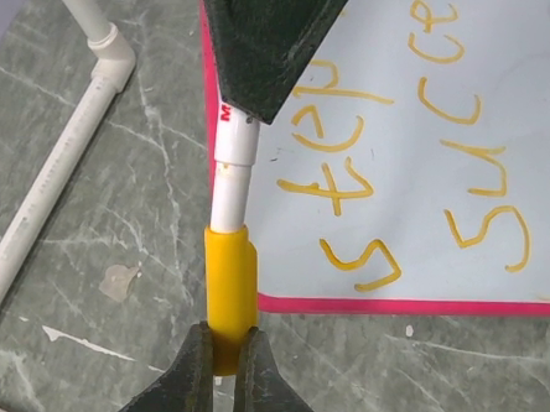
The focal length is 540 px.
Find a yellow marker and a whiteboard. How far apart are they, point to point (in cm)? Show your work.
Yellow marker: at (231, 261), depth ≈ 13.0 cm
Whiteboard: at (450, 199), depth ≈ 28.3 cm
Gap in the image plane ≈ 11.5 cm
Depth gap = 28.3 − 13.0 = 15.3 cm
Distance = √(gap in the image plane² + depth gap²) = √(11.5² + 15.3²) = 19.1 cm
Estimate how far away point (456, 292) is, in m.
0.26
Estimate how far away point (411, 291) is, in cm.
25.1
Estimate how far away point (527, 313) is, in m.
0.27
